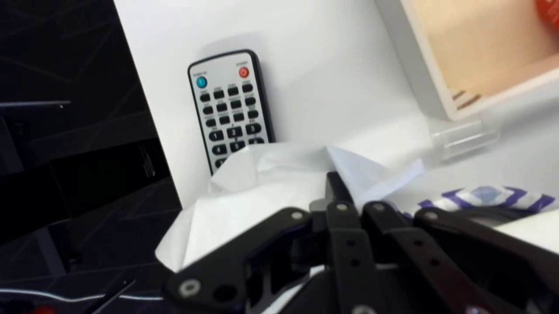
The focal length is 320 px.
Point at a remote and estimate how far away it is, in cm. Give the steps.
Pixel: (226, 74)
Endpoints: (198, 118), (267, 102)
Size in pixels = sqrt((267 - 198)^2 + (118 - 102)^2) = 71 px
Actual size ≈ 5.0 cm
Distance from the camera = focal length * actual size / size in pixels = 320 * 5.0 / 71 = 22.5 cm
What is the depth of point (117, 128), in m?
1.137
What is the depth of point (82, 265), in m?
1.271
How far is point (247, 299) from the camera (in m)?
0.089
